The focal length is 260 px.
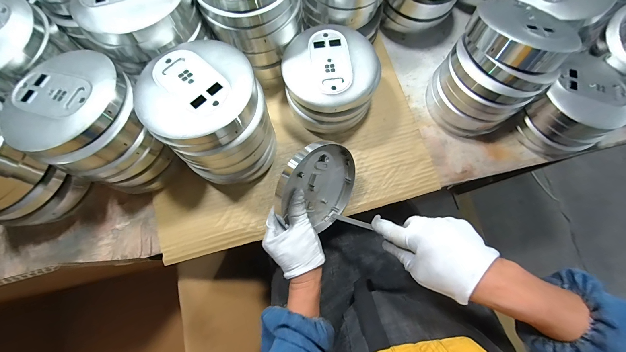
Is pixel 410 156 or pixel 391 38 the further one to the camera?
pixel 391 38

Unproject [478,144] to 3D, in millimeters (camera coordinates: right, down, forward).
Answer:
(279, -54, 443)

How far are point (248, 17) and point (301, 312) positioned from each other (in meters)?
0.384

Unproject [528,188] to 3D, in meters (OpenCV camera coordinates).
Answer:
(0.915, 0.052, 1.117)

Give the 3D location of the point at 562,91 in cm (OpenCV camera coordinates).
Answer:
(36.2, -12.4, 38.2)

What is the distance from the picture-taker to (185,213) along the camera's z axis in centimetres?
40.8

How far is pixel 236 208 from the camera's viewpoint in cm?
41.4

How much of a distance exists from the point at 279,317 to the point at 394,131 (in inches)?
12.93

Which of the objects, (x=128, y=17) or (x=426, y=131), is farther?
(x=426, y=131)

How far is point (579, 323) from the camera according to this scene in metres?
0.241

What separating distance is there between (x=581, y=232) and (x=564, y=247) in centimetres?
10.7

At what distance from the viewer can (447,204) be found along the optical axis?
1.149 meters

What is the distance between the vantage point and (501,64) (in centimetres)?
35.0

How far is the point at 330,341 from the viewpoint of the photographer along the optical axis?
1.050 ft

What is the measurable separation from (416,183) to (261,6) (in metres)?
0.344

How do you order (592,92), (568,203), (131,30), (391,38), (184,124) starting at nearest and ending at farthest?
(184,124) → (131,30) → (592,92) → (391,38) → (568,203)

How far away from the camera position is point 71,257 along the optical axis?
399 millimetres

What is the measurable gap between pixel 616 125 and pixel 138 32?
652 millimetres

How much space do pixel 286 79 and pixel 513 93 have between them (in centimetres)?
31.4

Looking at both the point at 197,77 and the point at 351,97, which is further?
the point at 351,97

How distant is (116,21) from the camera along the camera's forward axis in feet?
0.985

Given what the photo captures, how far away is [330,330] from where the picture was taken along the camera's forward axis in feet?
1.073

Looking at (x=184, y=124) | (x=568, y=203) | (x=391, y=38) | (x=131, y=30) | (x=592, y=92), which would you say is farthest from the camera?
(x=568, y=203)
